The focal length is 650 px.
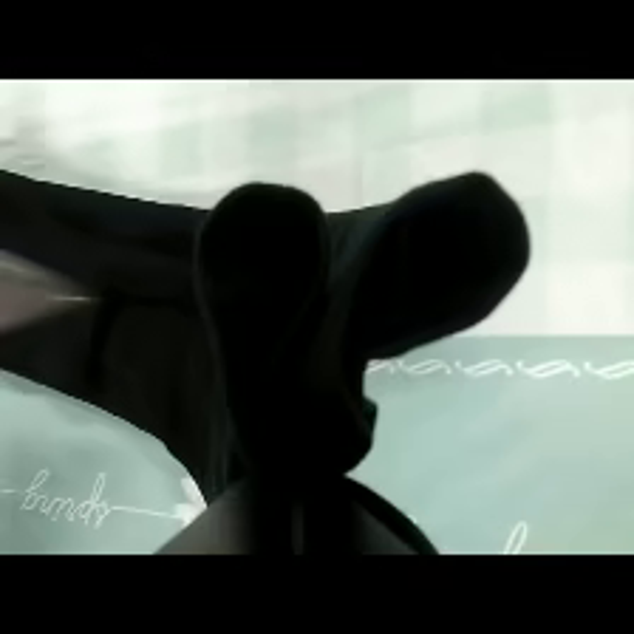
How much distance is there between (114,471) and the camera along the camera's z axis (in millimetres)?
520

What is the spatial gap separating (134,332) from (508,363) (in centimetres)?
27.0

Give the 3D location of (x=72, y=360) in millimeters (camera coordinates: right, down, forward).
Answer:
(-164, 7, 524)

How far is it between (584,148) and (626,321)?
0.326 feet

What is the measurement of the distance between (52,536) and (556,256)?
0.444 metres

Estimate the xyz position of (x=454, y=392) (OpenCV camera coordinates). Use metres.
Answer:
(0.109, 0.024, 0.397)

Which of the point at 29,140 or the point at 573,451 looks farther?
the point at 29,140

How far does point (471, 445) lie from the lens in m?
0.392

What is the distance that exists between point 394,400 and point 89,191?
0.997 feet

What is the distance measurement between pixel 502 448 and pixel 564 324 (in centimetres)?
8.0

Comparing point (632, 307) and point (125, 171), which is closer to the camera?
point (632, 307)

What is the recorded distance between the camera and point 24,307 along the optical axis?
0.541m

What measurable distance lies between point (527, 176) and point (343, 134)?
0.123 meters

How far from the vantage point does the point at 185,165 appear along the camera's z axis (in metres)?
0.495

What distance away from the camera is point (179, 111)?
1.632 feet

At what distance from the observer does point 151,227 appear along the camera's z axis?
0.487 metres

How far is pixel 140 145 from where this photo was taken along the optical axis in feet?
1.691

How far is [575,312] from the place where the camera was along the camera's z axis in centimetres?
36.6

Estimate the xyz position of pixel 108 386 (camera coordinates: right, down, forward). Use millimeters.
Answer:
(-131, 27, 511)

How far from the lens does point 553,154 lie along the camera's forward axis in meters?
0.372

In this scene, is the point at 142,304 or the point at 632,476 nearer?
the point at 632,476
